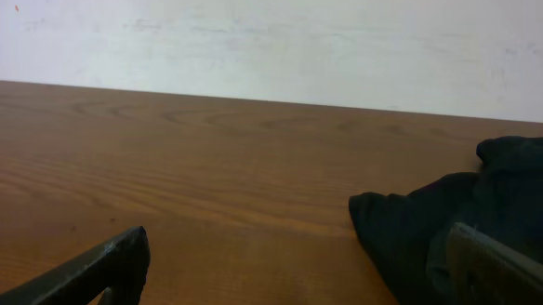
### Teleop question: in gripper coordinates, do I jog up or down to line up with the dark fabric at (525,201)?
down

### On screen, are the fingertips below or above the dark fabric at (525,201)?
below

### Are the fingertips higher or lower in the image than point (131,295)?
higher

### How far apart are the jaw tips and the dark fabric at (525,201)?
31.0 cm

